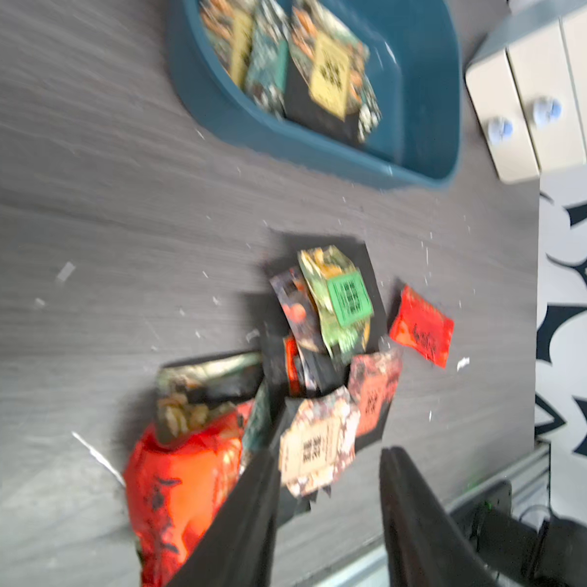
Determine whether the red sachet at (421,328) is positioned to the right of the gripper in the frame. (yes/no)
yes

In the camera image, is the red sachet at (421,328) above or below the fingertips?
above

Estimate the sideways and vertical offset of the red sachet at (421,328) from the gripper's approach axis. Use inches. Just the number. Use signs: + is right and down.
(4.2, 4.2)

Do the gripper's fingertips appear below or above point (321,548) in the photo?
above

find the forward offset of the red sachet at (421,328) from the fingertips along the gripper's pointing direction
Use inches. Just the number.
9.0

